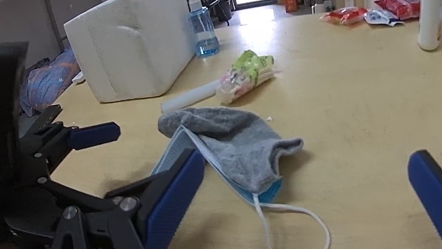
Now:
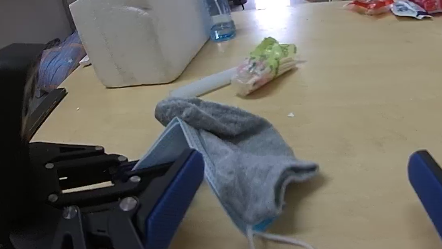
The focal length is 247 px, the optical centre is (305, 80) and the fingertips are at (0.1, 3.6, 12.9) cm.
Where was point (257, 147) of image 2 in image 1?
[250, 138]
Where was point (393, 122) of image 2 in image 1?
[365, 122]
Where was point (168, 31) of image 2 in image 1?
[158, 48]
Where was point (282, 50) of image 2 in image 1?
[260, 61]
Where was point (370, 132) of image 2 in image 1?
[343, 131]
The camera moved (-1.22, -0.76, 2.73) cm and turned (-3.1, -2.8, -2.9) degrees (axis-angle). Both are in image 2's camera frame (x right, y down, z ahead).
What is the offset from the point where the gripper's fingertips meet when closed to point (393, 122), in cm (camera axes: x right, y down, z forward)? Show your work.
In image 1: (365, 122)
Lens distortion: too large to triangulate
Depth by eye ≈ 21.0 cm
Right of the camera ≈ 7.9 cm
Down from the camera ≈ 3.8 cm
Offset = (right, down, depth) - fingertips = (7.9, 3.8, 21.0) - (0.1, 3.6, 12.9) = (7.8, 0.2, 8.1) cm
Would closing now pinch that exact spot? no
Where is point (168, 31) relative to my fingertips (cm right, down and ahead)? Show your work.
In image 1: (158, 48)
Lens distortion: too large to triangulate
Depth by eye ≈ 29.1 cm
Right of the camera ≈ -18.5 cm
Down from the camera ≈ -6.6 cm
Offset = (right, down, depth) - fingertips = (-18.5, -6.6, 29.1) - (0.1, 3.6, 12.9) = (-18.6, -10.2, 16.2) cm
Would closing now pinch that exact spot? no
